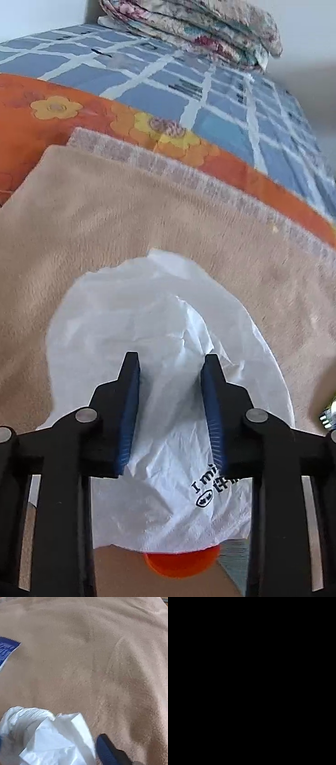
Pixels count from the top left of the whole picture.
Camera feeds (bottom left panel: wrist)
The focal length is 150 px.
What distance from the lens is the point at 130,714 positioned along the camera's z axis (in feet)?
0.443

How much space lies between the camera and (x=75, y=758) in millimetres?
86

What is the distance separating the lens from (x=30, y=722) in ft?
0.315

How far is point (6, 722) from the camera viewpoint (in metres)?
0.100

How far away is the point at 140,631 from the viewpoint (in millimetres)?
182

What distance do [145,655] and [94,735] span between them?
0.106 metres

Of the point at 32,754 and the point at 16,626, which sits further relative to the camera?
the point at 16,626

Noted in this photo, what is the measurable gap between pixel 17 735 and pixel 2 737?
14 millimetres

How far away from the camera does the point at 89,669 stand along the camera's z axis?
15.9cm

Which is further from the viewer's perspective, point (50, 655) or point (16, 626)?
point (16, 626)

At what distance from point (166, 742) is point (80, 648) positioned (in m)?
0.136

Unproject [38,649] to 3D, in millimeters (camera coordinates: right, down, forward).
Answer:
(-56, -41, 177)

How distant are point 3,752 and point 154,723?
135mm

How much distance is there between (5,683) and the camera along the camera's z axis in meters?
0.157

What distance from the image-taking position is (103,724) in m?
0.132

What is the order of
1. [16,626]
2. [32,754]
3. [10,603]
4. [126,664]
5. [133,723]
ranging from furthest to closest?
[10,603] > [16,626] > [126,664] > [133,723] > [32,754]

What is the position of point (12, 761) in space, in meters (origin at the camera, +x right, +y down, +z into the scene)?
(-0.051, 0.061, 0.091)
